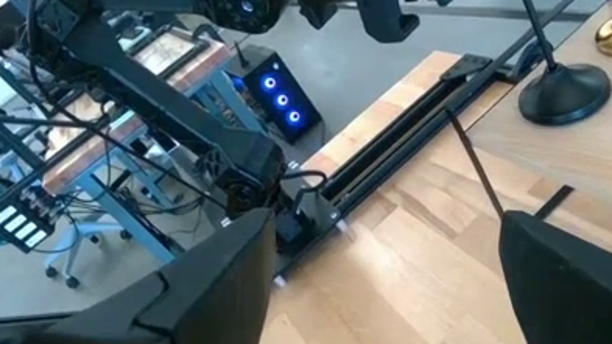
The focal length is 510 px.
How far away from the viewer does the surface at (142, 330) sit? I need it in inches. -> 2.4 in, roughly.
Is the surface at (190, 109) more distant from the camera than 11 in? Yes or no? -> Yes.
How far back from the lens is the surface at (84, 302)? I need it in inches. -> About 110.7 in from the camera.
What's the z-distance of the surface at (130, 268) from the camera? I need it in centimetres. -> The depth is 284.0 cm.
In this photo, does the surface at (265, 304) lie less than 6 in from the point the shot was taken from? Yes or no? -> Yes.
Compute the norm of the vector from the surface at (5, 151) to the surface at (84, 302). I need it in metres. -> About 1.049 m.
